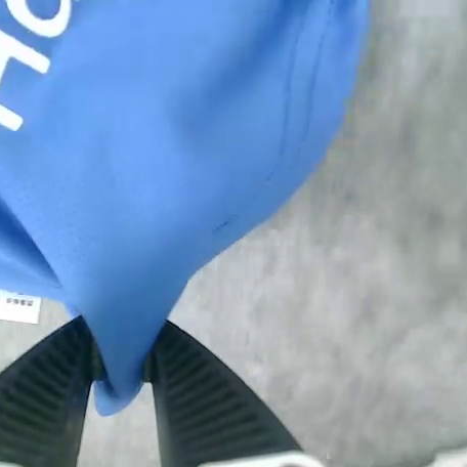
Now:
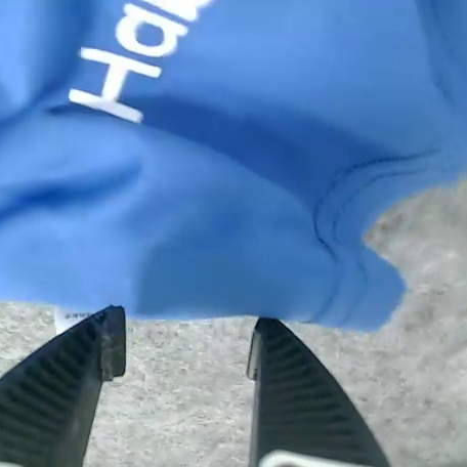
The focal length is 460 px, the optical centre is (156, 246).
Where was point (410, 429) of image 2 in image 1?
[366, 418]
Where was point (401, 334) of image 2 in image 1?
[354, 324]
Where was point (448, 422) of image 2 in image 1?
[398, 410]
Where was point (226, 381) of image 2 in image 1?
hidden
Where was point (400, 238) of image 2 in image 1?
[349, 236]
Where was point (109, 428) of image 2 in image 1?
[94, 424]
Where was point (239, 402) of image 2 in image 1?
hidden
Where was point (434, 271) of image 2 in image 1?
[378, 267]
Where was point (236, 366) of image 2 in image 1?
hidden
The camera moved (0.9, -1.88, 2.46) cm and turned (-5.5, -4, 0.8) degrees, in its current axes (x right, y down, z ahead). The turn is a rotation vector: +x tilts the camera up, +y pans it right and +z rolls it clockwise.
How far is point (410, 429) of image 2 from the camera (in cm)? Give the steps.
In image 1: (366, 418)
Lens distortion: small
Corrected for the turn = (366, 418) rotated by (5.5, 4, -0.8) degrees = (401, 371)
Disparity in y = 371 - 429 = -58 px
Pixels from centre = 371 - 246 = 125 px
Depth = (focal length · move down - pixels from centre · move ahead) / disparity = (460 · (-1.88) - 125 · 2.46) / (-58) = (-864.8 - 307.5) / (-58) = -1172.3 / (-58) = 20.2 cm
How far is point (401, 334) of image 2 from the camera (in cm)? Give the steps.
In image 1: (354, 324)
Lens distortion: small
Corrected for the turn = (354, 324) rotated by (5.5, 4, -0.8) degrees = (392, 278)
Disparity in y = 278 - 334 = -56 px
Pixels from centre = 278 - 246 = 32 px
Depth = (focal length · move down - pixels from centre · move ahead) / disparity = (460 · (-1.88) - 32 · 2.46) / (-56) = (-864.8 - 78.72) / (-56) = -943.52 / (-56) = 16.8 cm
